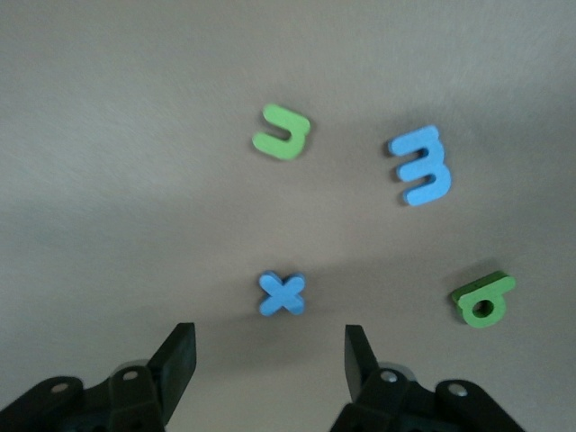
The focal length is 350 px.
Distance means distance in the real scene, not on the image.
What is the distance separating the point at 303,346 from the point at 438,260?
0.302 feet

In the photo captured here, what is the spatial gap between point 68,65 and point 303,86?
0.385 feet

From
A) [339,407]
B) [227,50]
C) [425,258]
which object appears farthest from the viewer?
[339,407]

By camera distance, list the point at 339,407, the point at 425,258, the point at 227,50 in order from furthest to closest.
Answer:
1. the point at 339,407
2. the point at 425,258
3. the point at 227,50

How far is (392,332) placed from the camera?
20.3 centimetres

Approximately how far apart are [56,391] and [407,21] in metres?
0.202

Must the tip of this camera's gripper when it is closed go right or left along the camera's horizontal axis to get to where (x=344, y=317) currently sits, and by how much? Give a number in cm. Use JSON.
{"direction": "right", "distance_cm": 4.1}

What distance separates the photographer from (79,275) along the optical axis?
0.197 meters

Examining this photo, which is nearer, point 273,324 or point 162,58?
point 162,58

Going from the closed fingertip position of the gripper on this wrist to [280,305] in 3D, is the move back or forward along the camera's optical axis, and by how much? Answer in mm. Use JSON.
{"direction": "forward", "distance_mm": 28}

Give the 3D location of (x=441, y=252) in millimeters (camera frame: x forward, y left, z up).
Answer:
(192, -83, -18)

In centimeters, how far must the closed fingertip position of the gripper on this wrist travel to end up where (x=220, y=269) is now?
5.5

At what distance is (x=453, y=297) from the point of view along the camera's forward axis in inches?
7.68

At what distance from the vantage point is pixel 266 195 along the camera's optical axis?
0.186 meters

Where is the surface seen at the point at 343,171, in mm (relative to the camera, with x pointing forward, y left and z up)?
(183, -27, 25)

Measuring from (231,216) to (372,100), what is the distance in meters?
0.094

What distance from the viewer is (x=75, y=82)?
0.571 feet

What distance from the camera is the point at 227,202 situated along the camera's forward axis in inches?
7.36

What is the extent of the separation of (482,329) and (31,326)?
0.266 meters

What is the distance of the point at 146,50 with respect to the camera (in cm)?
17.0

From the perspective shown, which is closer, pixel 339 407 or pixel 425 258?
pixel 425 258

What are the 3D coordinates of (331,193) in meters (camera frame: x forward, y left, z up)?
(0.185, -0.022, 0.014)

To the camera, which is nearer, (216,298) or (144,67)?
(144,67)

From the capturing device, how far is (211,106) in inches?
6.93

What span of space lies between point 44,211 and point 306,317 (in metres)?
0.156

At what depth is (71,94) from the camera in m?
0.175

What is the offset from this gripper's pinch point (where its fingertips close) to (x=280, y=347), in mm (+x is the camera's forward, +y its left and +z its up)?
(42, -4, -13)
